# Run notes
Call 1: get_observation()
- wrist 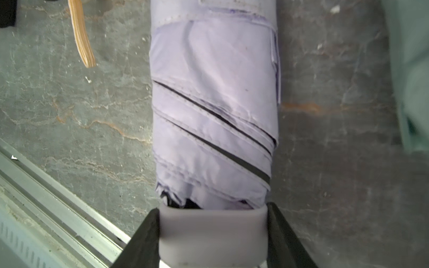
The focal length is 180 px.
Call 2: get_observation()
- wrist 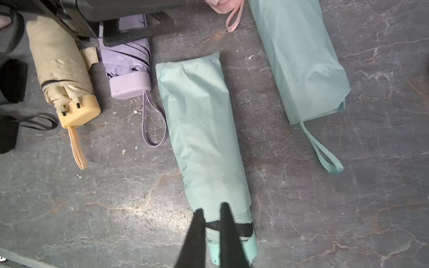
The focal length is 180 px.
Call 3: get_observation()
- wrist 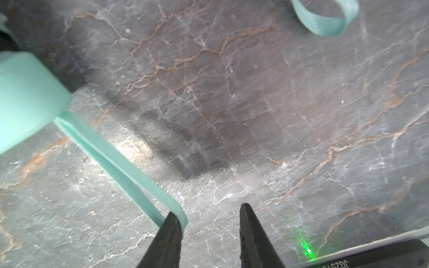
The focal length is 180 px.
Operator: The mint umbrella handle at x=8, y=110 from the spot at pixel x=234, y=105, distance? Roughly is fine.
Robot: 10 cm
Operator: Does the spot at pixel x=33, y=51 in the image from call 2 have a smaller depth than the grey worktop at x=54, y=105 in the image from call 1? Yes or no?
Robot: no
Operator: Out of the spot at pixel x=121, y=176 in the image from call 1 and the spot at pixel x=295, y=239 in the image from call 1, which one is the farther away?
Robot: the spot at pixel x=121, y=176 in the image from call 1
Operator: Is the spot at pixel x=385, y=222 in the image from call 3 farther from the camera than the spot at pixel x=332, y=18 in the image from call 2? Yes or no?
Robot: no
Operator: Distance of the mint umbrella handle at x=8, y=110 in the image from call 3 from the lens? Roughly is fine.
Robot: 6 cm
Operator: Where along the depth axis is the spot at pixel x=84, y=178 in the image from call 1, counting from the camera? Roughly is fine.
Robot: 18 cm
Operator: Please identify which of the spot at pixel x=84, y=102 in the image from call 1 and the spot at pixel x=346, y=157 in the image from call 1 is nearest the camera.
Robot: the spot at pixel x=346, y=157 in the image from call 1
